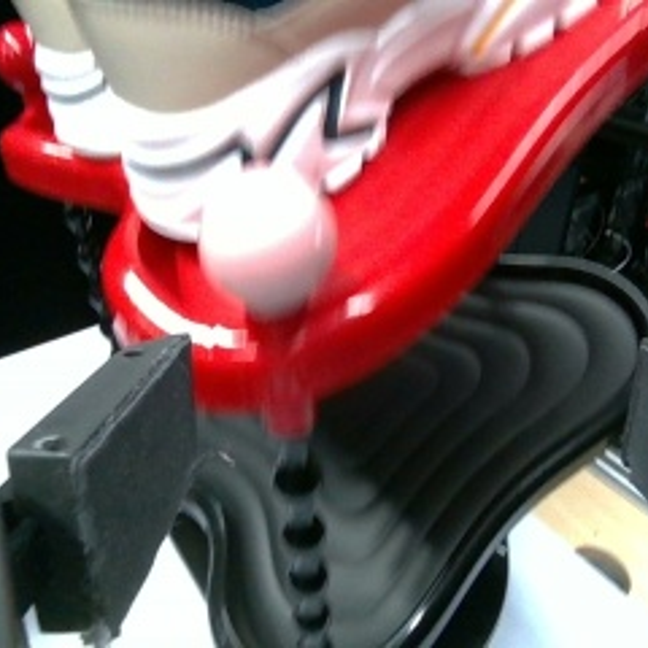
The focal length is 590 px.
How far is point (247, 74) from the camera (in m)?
0.166
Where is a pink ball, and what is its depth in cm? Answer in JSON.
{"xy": [271, 244], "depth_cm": 12.0}
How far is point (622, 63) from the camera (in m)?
0.164
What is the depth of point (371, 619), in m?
0.281
